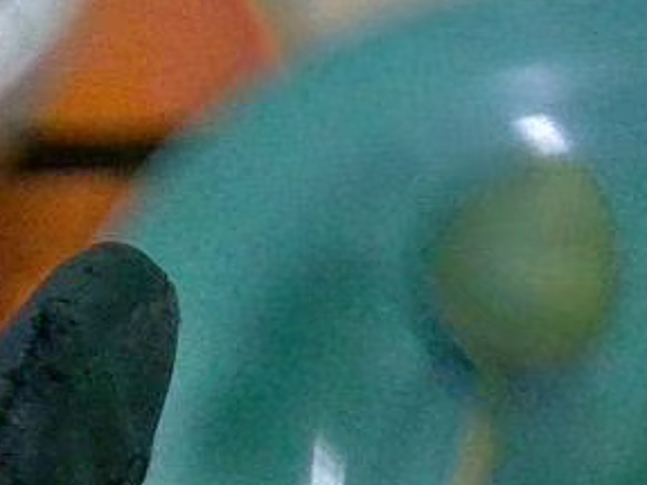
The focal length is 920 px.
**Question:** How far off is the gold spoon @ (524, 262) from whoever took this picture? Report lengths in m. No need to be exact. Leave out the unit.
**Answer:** 0.17

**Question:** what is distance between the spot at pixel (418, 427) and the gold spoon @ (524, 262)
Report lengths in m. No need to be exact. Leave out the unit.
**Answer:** 0.04

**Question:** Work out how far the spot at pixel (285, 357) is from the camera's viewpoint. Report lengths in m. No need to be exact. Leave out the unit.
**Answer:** 0.16

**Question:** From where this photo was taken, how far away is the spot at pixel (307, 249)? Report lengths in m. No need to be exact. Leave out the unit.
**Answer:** 0.17

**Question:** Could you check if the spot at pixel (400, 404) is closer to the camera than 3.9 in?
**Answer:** No.

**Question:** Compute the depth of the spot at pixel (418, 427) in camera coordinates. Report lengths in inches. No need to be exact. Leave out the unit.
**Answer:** 6

